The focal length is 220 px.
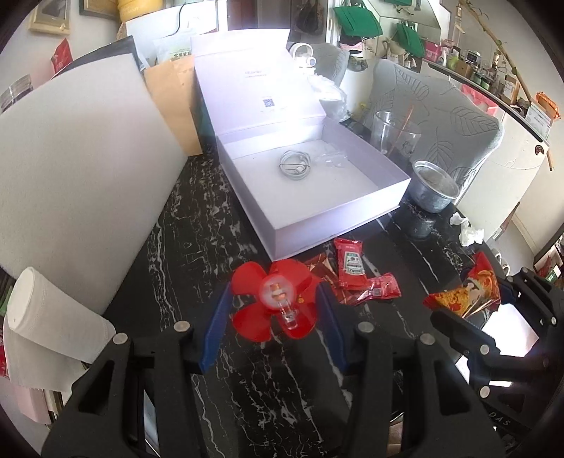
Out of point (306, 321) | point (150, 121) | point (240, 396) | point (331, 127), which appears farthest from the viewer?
point (331, 127)

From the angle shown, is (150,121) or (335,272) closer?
(335,272)

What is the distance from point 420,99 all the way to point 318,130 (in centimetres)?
36.9

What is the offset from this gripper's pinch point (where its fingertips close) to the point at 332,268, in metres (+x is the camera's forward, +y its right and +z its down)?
(0.095, 0.063, 0.011)

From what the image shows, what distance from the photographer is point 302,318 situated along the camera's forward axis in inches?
3.67

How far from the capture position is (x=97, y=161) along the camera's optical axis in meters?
0.177

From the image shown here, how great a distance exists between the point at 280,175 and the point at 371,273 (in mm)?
206

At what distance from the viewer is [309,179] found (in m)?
0.338

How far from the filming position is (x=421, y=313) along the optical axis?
19.9cm

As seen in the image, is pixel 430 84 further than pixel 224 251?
Yes

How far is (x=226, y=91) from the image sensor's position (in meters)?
0.339

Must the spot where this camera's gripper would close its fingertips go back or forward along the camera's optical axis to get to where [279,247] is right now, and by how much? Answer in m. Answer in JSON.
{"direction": "forward", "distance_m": 0.098}

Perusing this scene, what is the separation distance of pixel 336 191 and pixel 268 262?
6.30 inches

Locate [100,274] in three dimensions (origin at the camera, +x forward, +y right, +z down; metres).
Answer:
(0.187, -0.202, 0.056)

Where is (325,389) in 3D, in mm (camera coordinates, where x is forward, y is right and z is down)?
(157, 48, 153)

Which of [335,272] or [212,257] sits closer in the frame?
[335,272]

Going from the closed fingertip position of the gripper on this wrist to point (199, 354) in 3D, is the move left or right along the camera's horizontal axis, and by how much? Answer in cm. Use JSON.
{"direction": "left", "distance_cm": 2.7}

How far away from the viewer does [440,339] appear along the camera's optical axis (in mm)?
173

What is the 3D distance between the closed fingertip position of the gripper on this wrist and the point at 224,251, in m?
0.140

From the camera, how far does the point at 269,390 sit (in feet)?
0.518

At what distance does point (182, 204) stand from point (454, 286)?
1.376 feet

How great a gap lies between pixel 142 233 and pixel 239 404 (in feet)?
0.794

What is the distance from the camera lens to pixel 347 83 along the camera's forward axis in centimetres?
182.0

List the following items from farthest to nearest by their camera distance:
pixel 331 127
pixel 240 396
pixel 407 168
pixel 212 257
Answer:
pixel 331 127 > pixel 407 168 > pixel 212 257 > pixel 240 396

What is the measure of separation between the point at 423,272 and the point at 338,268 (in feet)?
0.409

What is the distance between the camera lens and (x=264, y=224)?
22.7 cm

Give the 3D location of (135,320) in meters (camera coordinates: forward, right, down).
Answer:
(0.192, -0.158, 0.107)
